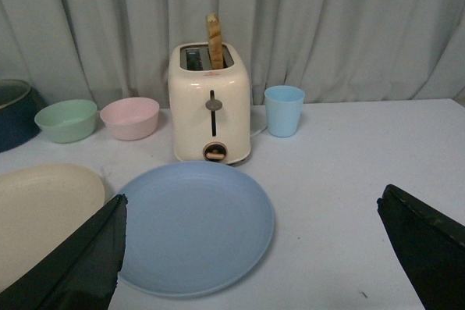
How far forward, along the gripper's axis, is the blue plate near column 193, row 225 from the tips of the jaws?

22.5 cm along the approach axis.

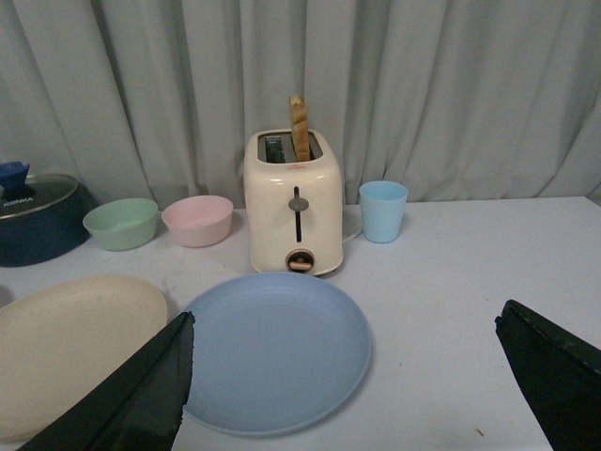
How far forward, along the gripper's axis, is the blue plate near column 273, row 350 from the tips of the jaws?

22.2 cm along the approach axis.

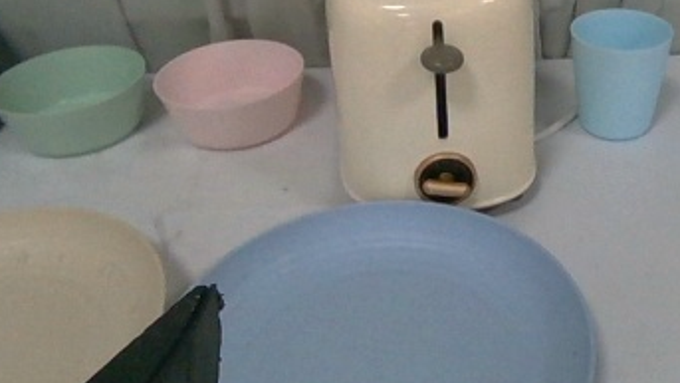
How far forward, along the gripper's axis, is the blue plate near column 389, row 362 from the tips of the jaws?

22.6 cm along the approach axis.

